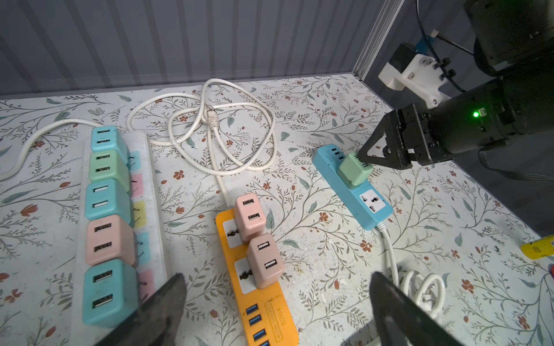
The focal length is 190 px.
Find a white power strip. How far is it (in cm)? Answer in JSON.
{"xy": [151, 270], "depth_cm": 20.5}
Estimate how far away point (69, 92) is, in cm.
36.9
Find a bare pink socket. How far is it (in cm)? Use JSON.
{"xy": [110, 236], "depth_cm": 17.6}
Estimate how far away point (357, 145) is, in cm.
45.2
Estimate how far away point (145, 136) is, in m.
0.307
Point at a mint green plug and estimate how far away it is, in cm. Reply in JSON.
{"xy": [355, 171], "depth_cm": 30.7}
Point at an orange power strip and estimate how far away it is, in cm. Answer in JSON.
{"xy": [270, 328], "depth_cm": 19.6}
